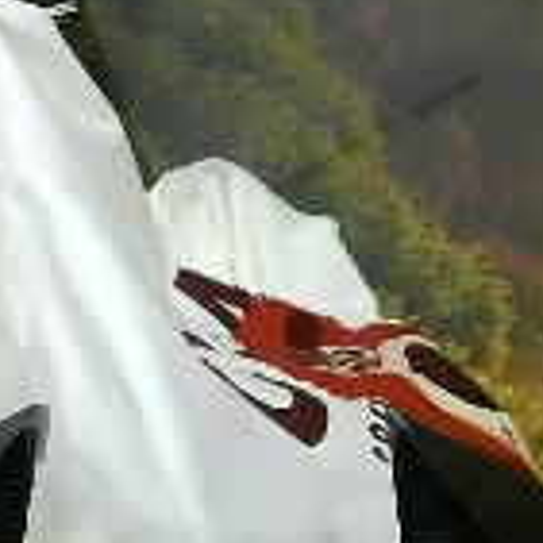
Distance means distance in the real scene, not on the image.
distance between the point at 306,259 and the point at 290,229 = 3 cm
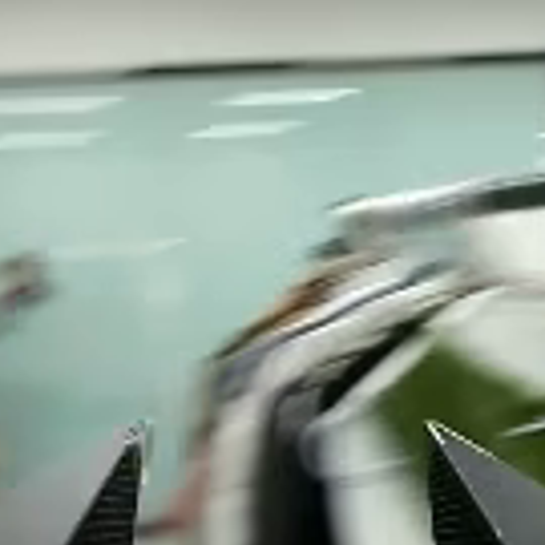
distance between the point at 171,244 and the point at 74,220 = 39 cm
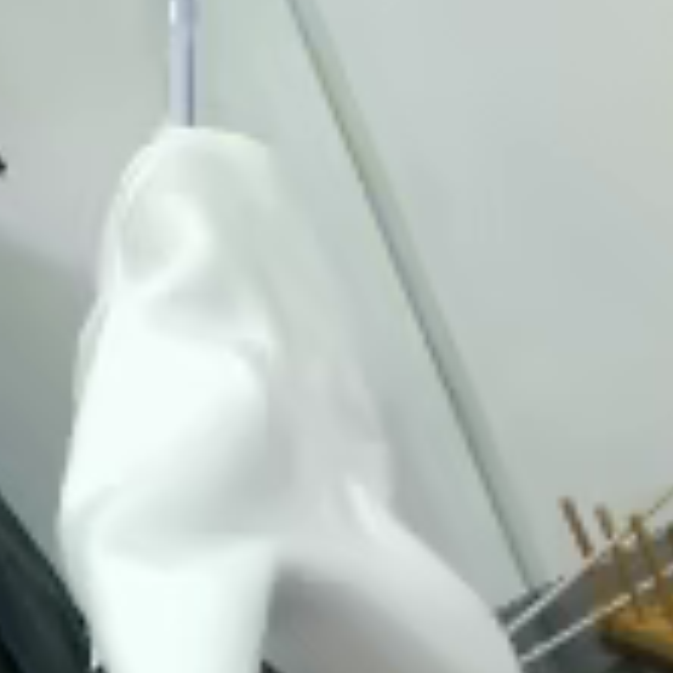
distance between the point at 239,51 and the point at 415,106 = 15 cm
